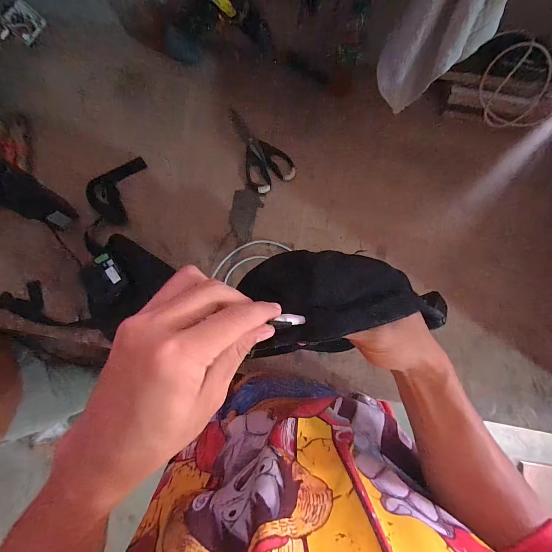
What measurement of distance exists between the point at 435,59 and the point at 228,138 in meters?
0.420

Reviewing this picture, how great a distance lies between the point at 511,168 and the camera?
0.637 metres

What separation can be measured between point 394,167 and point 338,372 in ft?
1.485

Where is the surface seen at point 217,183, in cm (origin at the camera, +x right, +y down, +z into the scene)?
(-12.6, -19.9, 63.0)

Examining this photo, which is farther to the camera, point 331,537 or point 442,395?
point 442,395

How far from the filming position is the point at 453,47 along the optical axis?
0.373 meters

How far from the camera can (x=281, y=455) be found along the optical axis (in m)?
0.259

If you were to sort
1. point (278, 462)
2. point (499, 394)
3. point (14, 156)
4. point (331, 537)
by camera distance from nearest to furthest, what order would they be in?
point (331, 537), point (278, 462), point (499, 394), point (14, 156)

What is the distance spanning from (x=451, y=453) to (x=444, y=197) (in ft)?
1.735

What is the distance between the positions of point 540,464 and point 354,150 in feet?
5.387

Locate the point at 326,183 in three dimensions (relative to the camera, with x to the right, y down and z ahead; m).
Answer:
(0.106, -0.196, 0.622)

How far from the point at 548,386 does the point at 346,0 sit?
814mm

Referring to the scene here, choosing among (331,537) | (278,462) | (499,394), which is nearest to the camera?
(331,537)

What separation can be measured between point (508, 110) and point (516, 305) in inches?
16.07

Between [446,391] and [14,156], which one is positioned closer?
[446,391]

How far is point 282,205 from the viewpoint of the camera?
2.007 ft

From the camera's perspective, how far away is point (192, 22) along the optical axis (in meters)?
0.617

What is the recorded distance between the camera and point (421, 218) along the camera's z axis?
2.044 feet

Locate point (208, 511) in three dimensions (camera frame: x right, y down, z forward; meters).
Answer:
(-0.057, 0.199, 0.247)

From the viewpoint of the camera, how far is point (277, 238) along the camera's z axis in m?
0.598

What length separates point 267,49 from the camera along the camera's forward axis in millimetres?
621

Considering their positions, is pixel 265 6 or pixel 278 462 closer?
pixel 278 462

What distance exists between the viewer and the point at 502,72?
1.891ft
